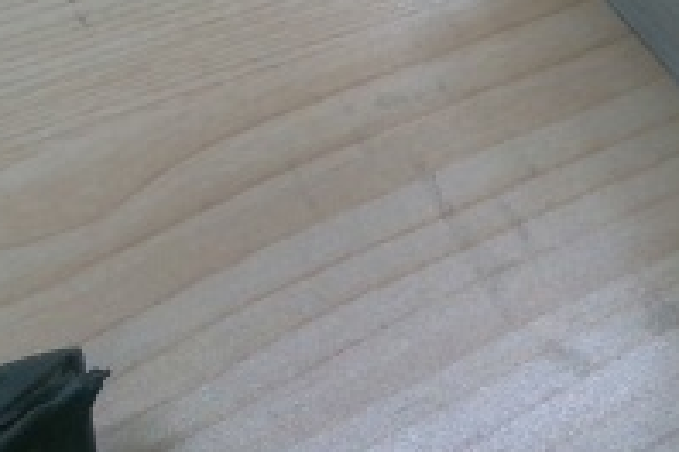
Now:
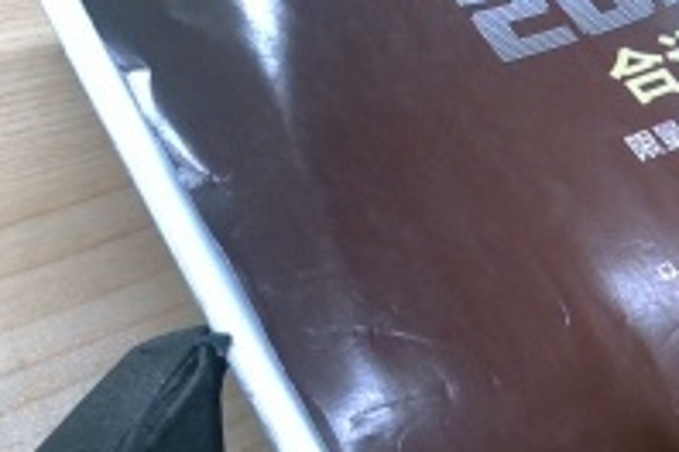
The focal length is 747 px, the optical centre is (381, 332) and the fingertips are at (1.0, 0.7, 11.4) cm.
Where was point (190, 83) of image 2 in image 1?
out of view
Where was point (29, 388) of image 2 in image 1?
[547, 195]
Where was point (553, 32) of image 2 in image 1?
out of view
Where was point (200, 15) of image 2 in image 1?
out of view
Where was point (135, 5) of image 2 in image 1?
out of view
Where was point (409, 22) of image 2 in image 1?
out of view
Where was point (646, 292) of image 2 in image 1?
out of view
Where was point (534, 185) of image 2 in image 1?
out of view
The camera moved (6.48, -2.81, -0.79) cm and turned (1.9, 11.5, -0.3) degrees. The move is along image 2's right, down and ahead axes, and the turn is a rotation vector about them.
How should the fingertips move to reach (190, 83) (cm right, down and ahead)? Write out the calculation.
In image 1: out of view, so can't triangulate
Estimated depth ≈ 10.9 cm
Right of the camera = (x − centre x) × depth / focal length = (190 − 381) × 10.9 / 747 = -2.8 cm
Down from the camera = (y − centre y) × depth / focal length = (83 − 332) × 10.9 / 747 = -3.6 cm
From the fingertips = (right, down, depth) − fingertips = (-2.8, -3.6, 10.9) − (1.0, 0.7, 11.4) = (-3.8, -4.3, -0.5) cm
Between the fingers? no
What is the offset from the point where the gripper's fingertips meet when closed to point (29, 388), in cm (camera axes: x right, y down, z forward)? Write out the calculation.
In image 1: (547, 195)
Lens distortion: small
Corrected for the turn = (547, 195) rotated by (-1.9, -11.5, 0.3) degrees = (395, 224)
Parallax in x = 395 − 29 = 366 px
Pixels from centre = 395 − 381 = 14 px
Depth = (focal length × move right − pixels from centre × move ahead) / parallax = (747 × 6.48 − 14 × (-0.79)) / 366 = (4840.56 − (-11.06)) / 366 = 4851.62 / 366 = 13.3 cm
Right of the camera = (x − centre x) × depth / focal length = (29 − 381) × 13.3 / 747 = -6.3 cm
Down from the camera = (y − centre y) × depth / focal length = (388 − 332) × 13.3 / 747 = 1.0 cm
From the fingertips = (right, down, depth) − fingertips = (-6.3, 1.0, 13.3) − (1.0, 0.7, 11.4) = (-7.3, 0.3, 1.9) cm
Between the fingers? no
